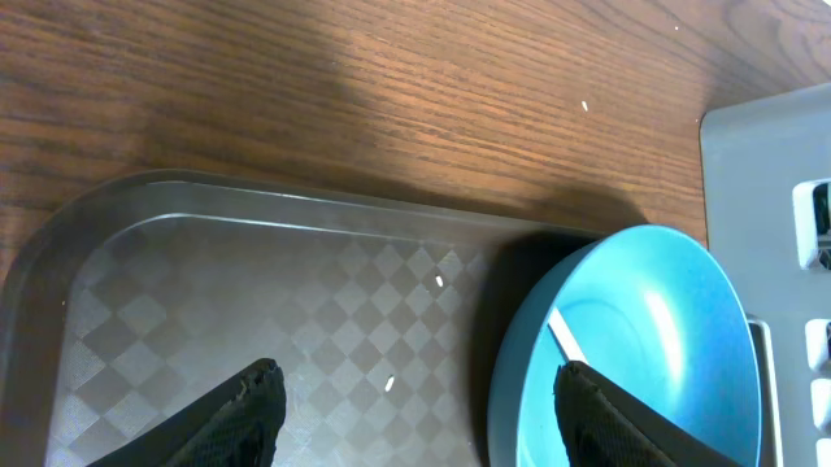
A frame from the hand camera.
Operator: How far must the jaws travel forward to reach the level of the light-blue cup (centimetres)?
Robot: Around 15.9 centimetres forward.
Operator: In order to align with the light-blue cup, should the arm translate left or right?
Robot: It's right for the light-blue cup.
